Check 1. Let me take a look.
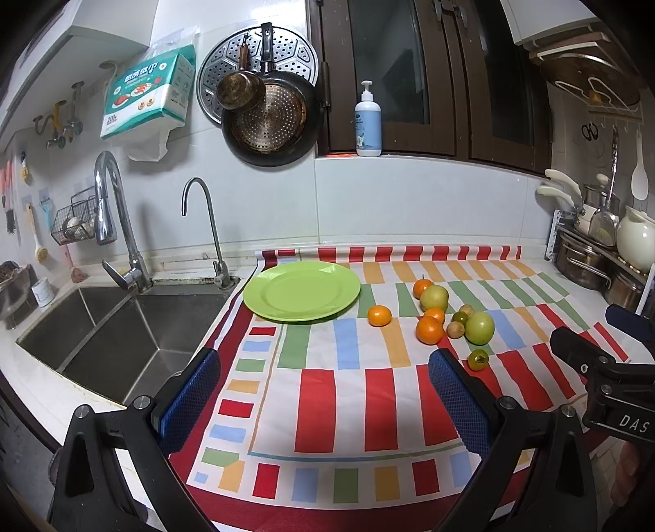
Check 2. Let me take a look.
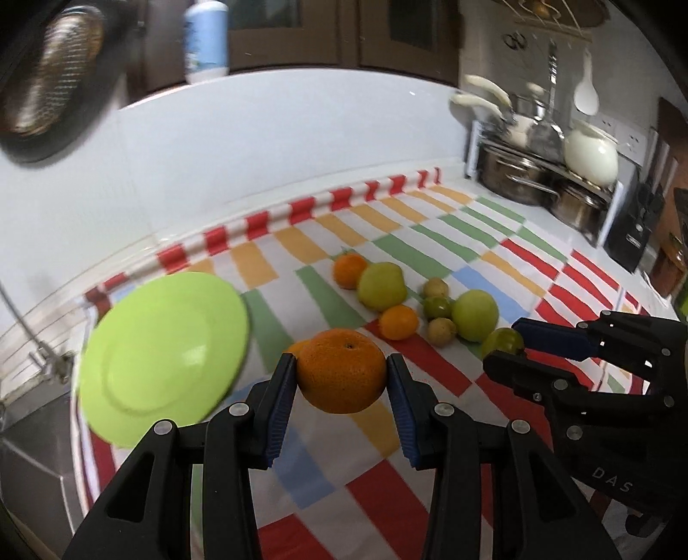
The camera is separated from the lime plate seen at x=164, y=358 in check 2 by 21.5 cm.
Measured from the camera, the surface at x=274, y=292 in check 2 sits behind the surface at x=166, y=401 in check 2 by 10.8 cm.
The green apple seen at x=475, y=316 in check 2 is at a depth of 21.1 cm.
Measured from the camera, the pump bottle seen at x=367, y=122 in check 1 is 47.3 cm away.
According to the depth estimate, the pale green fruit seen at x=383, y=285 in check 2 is 23.6 cm from the camera.
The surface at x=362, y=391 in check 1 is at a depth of 27.1 cm.
